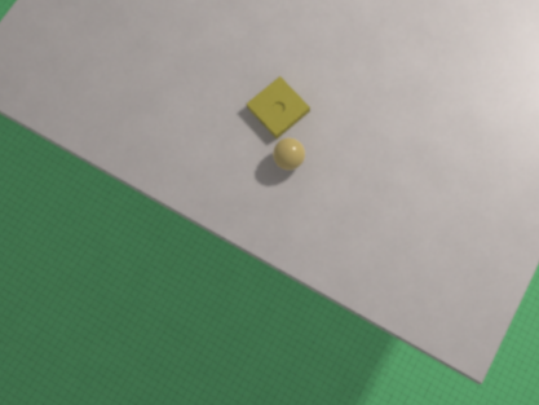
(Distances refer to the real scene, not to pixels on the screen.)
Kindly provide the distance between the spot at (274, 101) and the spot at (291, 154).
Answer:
Approximately 10.9 cm
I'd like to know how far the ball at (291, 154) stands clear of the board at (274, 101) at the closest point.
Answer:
Approximately 1.5 cm
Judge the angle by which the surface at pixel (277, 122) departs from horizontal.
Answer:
Approximately 1°
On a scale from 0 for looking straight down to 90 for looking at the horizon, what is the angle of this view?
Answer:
Approximately 14°
